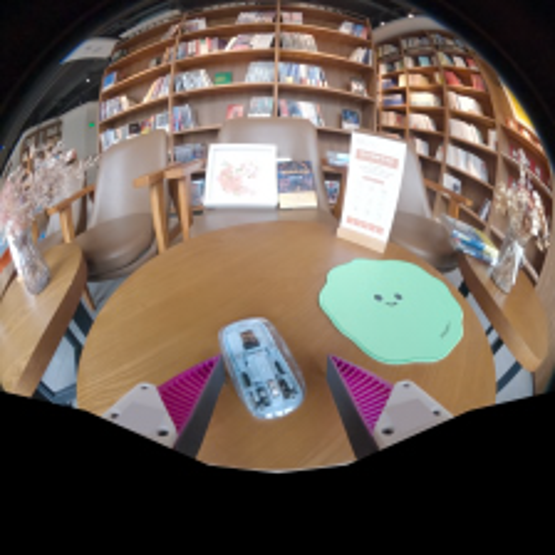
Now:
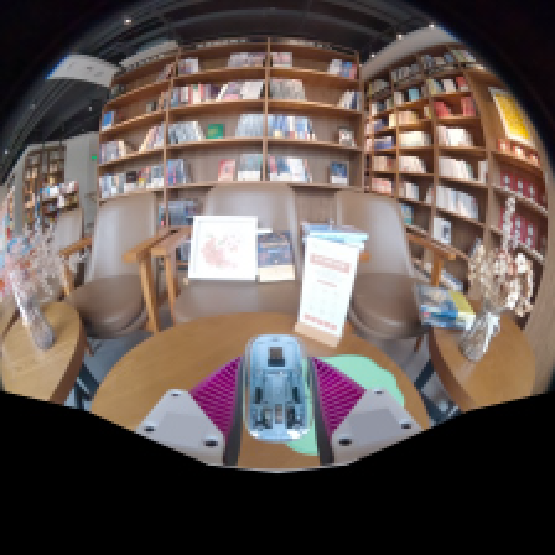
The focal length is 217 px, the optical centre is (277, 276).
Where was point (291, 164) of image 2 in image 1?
[303, 109]
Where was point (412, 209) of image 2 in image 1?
[421, 164]
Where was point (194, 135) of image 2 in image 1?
[201, 81]
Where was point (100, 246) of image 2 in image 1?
[104, 190]
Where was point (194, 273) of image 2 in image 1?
[210, 200]
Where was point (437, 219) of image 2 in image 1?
[447, 176]
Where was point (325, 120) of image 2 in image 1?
[337, 71]
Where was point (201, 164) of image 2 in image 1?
[209, 110]
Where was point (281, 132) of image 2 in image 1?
[292, 79]
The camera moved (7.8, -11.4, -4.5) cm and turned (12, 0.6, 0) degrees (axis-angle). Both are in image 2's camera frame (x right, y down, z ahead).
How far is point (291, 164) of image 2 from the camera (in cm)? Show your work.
In image 1: (303, 109)
Lens distortion: too large to triangulate
Estimated depth: about 166.2 cm
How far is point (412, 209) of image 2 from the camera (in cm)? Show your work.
In image 1: (421, 164)
Lens distortion: too large to triangulate
Estimated depth: about 258.2 cm
